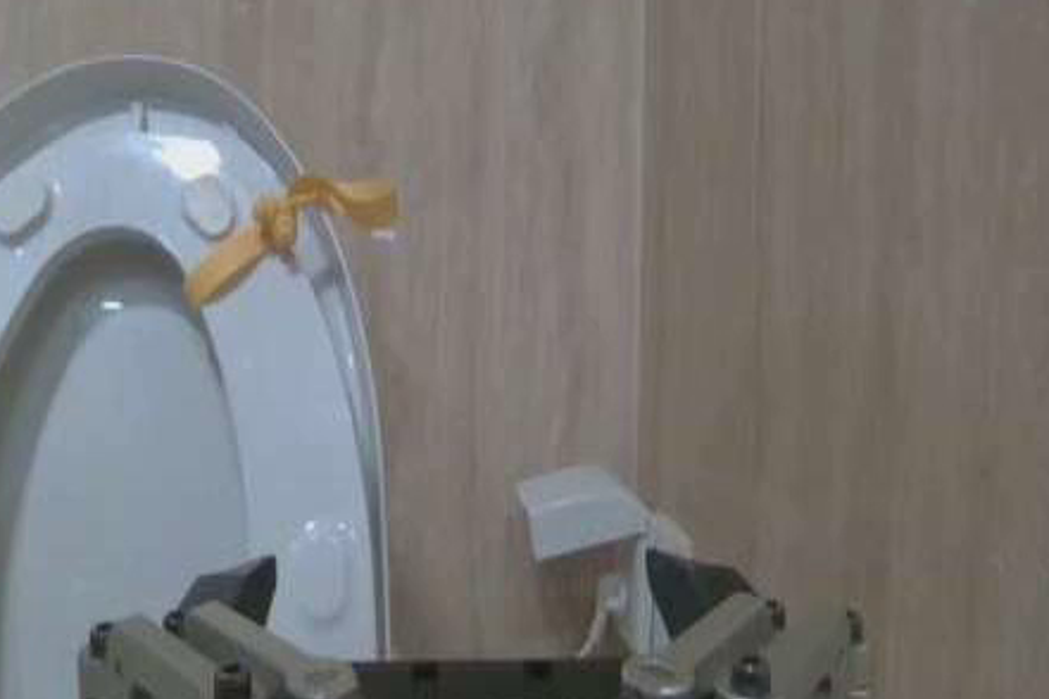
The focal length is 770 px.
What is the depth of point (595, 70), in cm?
82.5
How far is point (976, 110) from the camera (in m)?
0.385
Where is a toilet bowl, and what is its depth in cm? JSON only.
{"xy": [39, 443], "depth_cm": 53.3}
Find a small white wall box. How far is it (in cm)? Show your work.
Location: (579, 507)
Endpoints: (528, 521), (632, 494)
Apparent size = √((632 − 528)² + (521 − 494)²) = 107 px
True size ≈ 10.1 cm
Distance from the camera = focal length × true size ÷ apparent size = 770 × 10.1 ÷ 107 = 72.7 cm
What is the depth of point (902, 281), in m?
0.436
